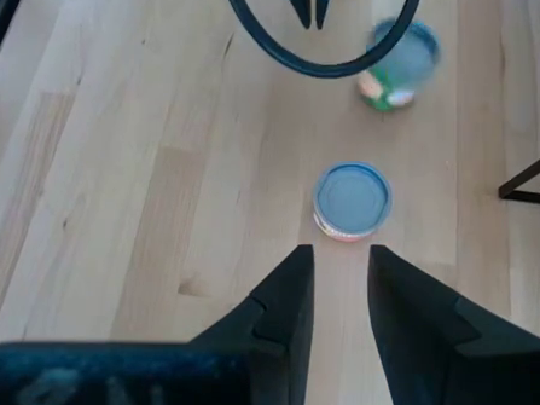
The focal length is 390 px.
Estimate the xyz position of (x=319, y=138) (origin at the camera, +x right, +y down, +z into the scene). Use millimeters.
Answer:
(48, -62, 372)

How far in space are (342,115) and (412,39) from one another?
0.10 m

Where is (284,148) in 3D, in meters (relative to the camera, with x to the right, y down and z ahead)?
(0.014, -0.052, 0.370)

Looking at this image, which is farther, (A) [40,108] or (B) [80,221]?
(A) [40,108]

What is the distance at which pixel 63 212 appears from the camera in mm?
357

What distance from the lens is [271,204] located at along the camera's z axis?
0.35 metres

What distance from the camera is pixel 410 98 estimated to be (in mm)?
379

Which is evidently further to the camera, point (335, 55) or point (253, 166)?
point (335, 55)

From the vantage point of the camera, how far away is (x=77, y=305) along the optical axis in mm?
331

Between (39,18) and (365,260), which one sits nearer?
(365,260)

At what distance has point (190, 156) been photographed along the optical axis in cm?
37.0

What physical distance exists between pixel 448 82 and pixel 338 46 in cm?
12.1

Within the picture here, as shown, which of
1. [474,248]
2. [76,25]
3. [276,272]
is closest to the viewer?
[276,272]

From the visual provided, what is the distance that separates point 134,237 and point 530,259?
352 mm

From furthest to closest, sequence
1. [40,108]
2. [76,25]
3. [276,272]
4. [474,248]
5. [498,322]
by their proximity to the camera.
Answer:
[76,25], [40,108], [474,248], [276,272], [498,322]

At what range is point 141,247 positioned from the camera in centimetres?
34.4

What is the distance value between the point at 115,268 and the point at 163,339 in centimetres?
7.4

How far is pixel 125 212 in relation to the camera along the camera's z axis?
355mm

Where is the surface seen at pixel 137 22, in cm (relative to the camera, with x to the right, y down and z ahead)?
(-14.2, -19.3, 42.2)

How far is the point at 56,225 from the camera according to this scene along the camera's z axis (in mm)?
353

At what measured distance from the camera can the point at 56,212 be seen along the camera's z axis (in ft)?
1.17

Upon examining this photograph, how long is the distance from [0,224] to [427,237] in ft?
1.25

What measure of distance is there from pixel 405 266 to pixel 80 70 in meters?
0.41
